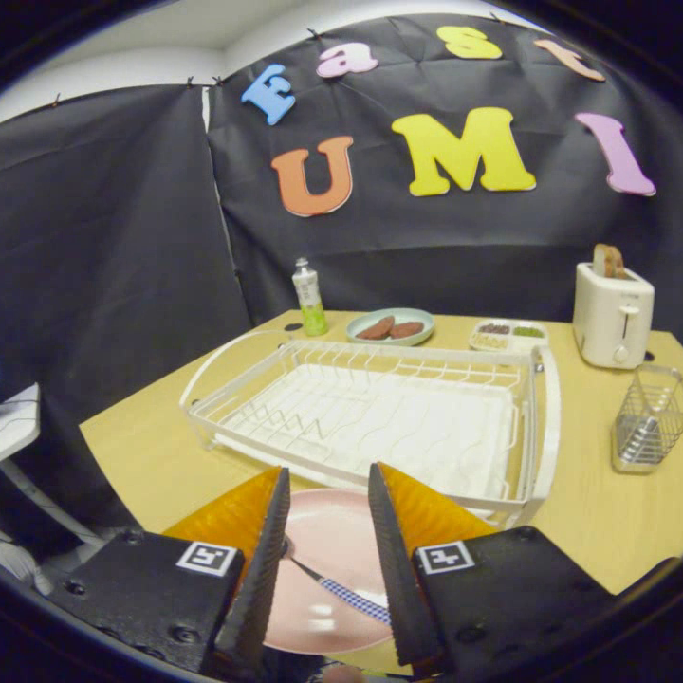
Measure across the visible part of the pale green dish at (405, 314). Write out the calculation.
Actual size ≈ 20.7 cm
Edges: (347, 327), (433, 327)
Size in the image = 433 − 347 = 86 px
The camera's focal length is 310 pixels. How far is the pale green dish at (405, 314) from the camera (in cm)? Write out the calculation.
Depth = focal length × actual size / size in the image = 310 × 20.7 / 86 = 74.6 cm
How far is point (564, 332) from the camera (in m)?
0.541
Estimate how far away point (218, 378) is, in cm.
60.5
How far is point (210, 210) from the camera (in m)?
0.974
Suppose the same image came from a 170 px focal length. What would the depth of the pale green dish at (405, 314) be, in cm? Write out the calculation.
Depth = focal length × actual size / size in the image = 170 × 20.7 / 86 = 40.9 cm
